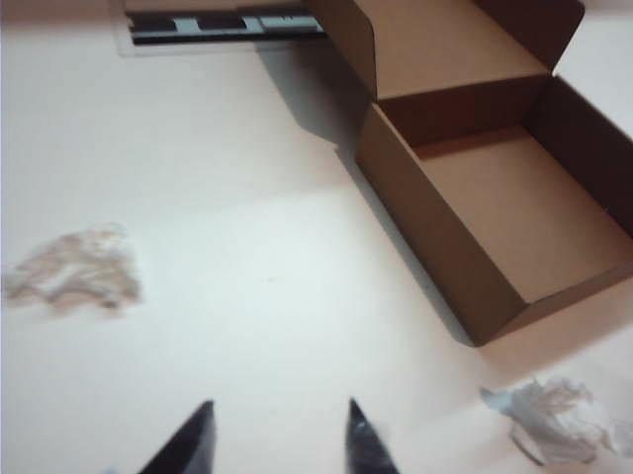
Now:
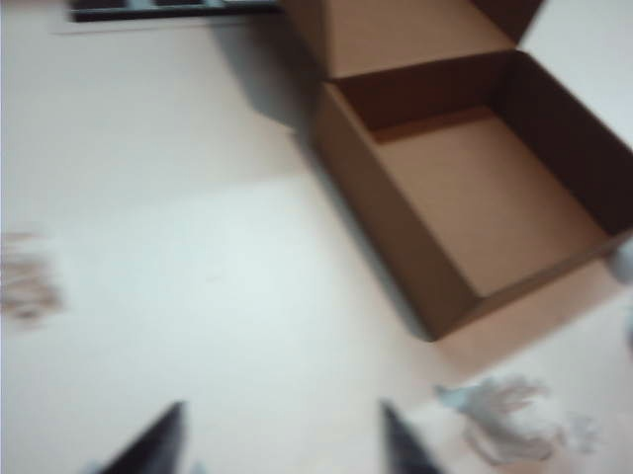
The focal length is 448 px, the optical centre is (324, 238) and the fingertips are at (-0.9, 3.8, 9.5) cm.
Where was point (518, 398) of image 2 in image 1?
[563, 400]
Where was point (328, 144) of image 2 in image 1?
[373, 159]
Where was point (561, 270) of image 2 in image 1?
[601, 284]
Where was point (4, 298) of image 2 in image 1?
[88, 289]
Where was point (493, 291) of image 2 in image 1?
[537, 298]
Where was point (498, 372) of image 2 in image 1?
[540, 378]
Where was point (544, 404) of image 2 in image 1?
[588, 408]
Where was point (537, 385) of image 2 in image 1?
[580, 389]
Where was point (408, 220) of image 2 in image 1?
[453, 230]
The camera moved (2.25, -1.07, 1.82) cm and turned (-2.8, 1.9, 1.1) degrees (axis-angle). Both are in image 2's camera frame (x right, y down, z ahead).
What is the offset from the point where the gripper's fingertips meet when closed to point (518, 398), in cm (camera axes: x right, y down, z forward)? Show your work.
Same point in image 1: (563, 400)
Lens distortion: small
Without the rotation = (563, 400) rotated by (2.8, -1.9, -1.1) degrees = (543, 369)
Disparity in y = 369 - 398 = -29 px
Pixels from centre = 369 - 238 = 131 px
Depth = (focal length · move down - pixels from centre · move ahead) / disparity = (448 · (-1.07) - 131 · 1.82) / (-29) = (-479.36 - 238.42) / (-29) = -717.78 / (-29) = 24.8 cm
Right of the camera = (x - centre x) · depth / focal length = (518 - 324) · 24.8 / 448 = 10.7 cm
Down from the camera = (y - centre y) · depth / focal length = (398 - 238) · 24.8 / 448 = 8.9 cm
From the fingertips = (right, down, depth) - fingertips = (10.7, 8.9, 24.8) - (-0.9, 3.8, 9.5) = (11.6, 5.1, 15.3) cm
Would closing now pinch that exact spot? no
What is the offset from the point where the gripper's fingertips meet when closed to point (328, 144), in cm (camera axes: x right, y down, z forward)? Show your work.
Same point in image 1: (373, 159)
Lens distortion: small
Without the rotation = (373, 159) rotated by (2.8, -1.9, -1.1) degrees = (357, 136)
Disparity in x = 357 - 328 = 29 px
Pixels from centre = 357 - 324 = 33 px
Depth = (focal length · move right - pixels from centre · move ahead) / disparity = (448 · 2.25 - 33 · 1.82) / 29 = (1008 - 60.06) / 29 = 947.94 / 29 = 32.7 cm
Right of the camera = (x - centre x) · depth / focal length = (328 - 324) · 32.7 / 448 = 0.3 cm
Down from the camera = (y - centre y) · depth / focal length = (144 - 238) · 32.7 / 448 = -6.9 cm
From the fingertips = (right, down, depth) - fingertips = (0.3, -6.9, 32.7) - (-0.9, 3.8, 9.5) = (1.2, -10.7, 23.2) cm
Would closing now pinch that exact spot? no
